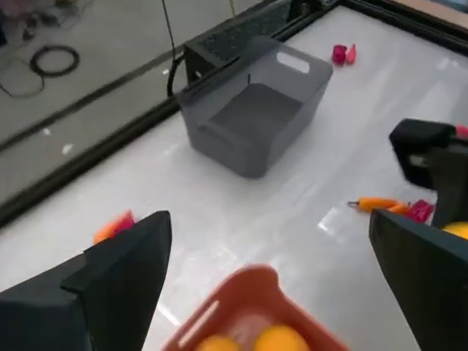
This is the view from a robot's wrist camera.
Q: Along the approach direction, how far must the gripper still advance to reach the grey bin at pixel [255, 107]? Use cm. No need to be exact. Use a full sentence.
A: Looking down the gripper's axis, the fingertips are behind the grey bin at pixel [255, 107] by 42cm.
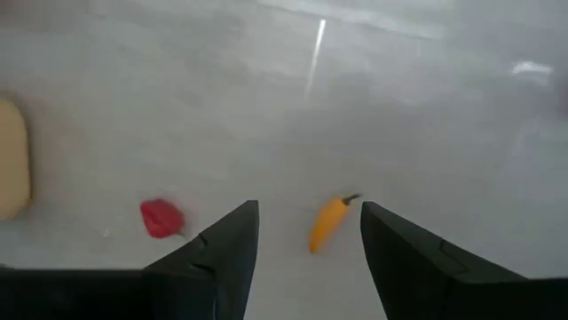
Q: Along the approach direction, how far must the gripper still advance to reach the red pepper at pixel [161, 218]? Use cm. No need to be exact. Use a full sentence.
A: Looking down the gripper's axis, the fingertips are behind the red pepper at pixel [161, 218] by 12cm.
